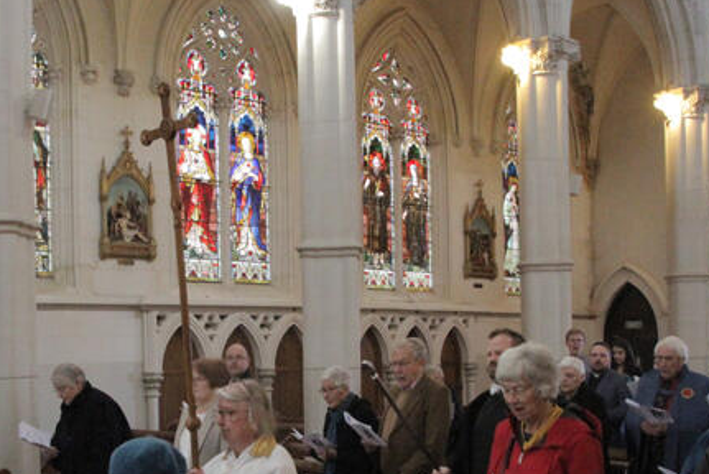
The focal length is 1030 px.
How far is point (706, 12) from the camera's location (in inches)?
594

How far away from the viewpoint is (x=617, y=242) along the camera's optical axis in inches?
787

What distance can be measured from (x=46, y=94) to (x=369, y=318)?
8611 millimetres

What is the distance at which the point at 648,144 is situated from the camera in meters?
19.7

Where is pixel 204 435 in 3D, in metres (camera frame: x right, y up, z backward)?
(-0.76, -1.01, -5.18)

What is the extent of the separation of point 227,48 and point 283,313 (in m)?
3.92

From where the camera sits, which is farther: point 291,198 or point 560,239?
point 291,198

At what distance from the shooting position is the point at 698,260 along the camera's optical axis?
15.0 m

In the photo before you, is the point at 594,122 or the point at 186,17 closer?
the point at 186,17

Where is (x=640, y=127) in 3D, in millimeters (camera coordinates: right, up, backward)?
(5511, 2099, -19792)

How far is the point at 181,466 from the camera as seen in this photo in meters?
2.82

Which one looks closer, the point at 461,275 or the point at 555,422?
the point at 555,422

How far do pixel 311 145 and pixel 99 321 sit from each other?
4277mm

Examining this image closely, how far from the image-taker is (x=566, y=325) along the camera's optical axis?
40.9 ft

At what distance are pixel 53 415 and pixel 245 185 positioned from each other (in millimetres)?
4502

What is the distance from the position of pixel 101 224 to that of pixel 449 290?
6701mm

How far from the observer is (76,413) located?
6.53 meters

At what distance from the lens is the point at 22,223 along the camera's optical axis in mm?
7630

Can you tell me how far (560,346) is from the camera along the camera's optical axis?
12348 mm

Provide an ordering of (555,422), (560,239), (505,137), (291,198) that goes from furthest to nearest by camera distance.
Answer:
(505,137) > (291,198) > (560,239) > (555,422)

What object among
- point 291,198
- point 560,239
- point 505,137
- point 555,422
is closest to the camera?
point 555,422

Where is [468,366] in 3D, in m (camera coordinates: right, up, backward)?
(1.92, -2.19, -17.23)

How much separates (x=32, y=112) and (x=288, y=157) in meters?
7.76
